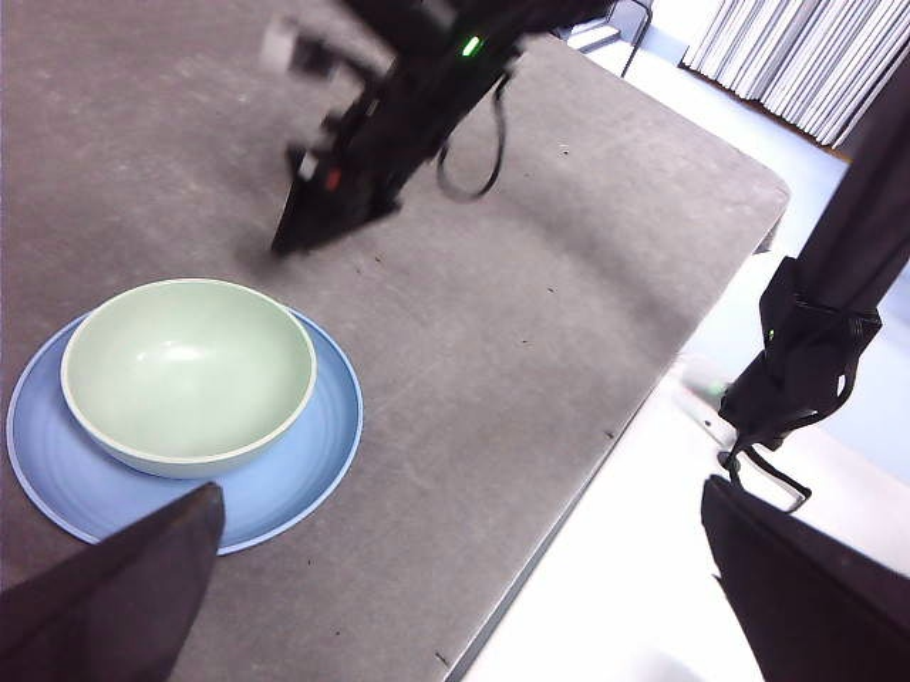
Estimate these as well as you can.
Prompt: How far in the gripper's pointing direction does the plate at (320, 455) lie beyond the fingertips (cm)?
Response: 26.3 centimetres

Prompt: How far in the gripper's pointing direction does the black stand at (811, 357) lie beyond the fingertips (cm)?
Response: 34.3 centimetres

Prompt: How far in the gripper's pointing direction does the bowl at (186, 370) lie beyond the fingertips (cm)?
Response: 30.5 centimetres

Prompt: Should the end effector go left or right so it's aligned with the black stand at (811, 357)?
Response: Right

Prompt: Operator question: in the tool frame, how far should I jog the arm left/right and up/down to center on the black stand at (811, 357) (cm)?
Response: Right by 25.5 centimetres and down by 10.9 centimetres

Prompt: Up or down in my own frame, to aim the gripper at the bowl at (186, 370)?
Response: Down

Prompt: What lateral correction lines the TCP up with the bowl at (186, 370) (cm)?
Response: Left by 19.3 centimetres

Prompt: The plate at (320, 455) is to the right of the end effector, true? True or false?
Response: False

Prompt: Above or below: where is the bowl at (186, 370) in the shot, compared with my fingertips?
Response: Above

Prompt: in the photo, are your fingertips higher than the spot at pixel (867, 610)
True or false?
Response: True

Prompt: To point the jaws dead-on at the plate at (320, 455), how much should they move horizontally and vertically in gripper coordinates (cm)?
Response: Left by 9.6 centimetres and down by 14.6 centimetres

